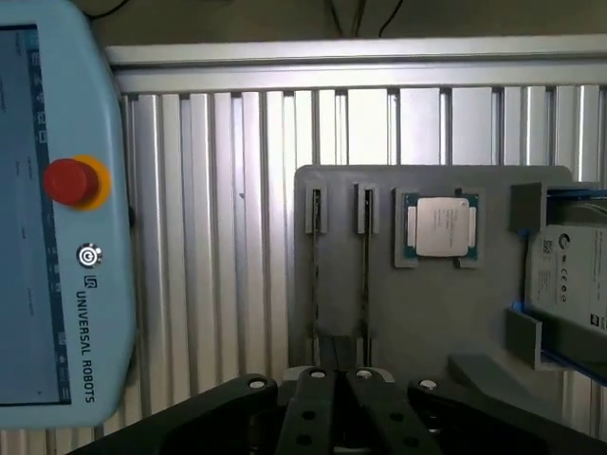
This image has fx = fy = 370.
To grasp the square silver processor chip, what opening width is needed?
around 3.8 centimetres
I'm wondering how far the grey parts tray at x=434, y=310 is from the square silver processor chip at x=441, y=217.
around 7.2 centimetres
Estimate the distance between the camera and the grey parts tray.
around 28.3 centimetres
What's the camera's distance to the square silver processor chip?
around 26.6 centimetres
